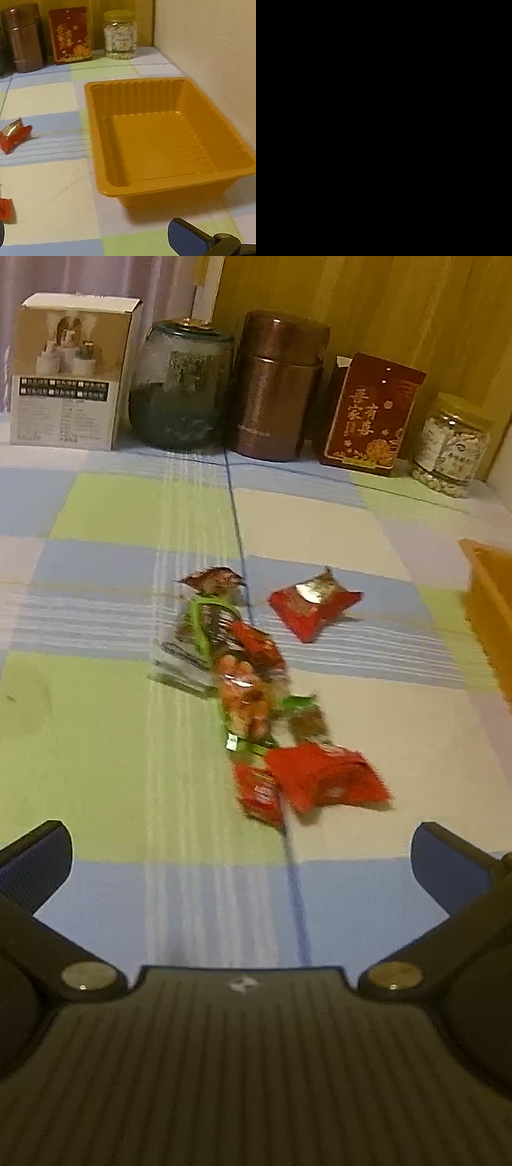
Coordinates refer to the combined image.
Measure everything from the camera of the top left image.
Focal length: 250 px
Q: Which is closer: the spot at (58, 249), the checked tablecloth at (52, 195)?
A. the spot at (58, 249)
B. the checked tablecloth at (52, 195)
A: A
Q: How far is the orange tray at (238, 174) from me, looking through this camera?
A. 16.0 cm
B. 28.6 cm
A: B
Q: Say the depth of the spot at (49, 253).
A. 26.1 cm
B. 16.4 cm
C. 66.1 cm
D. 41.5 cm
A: A
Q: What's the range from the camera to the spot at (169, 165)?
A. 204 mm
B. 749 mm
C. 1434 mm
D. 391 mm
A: D
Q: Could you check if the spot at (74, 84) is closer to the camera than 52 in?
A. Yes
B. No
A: A
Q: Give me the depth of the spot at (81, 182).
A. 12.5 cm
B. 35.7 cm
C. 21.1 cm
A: B
